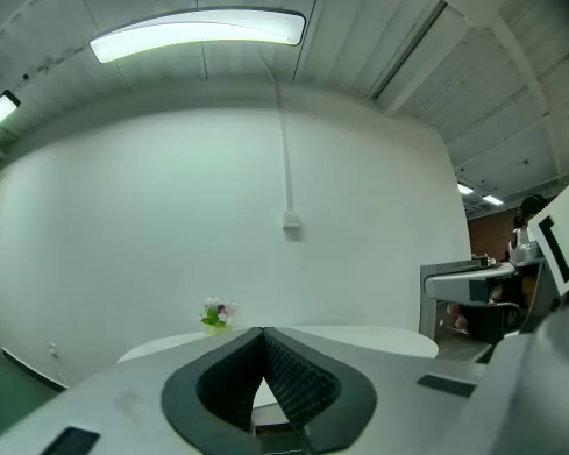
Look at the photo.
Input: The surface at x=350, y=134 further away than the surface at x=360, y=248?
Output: yes
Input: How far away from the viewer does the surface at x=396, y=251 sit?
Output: 109.1 centimetres
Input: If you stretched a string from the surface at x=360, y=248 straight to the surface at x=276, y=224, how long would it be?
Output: 52.5 centimetres
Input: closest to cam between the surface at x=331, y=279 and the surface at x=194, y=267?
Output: the surface at x=194, y=267
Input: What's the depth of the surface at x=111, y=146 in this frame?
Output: 82.2 centimetres
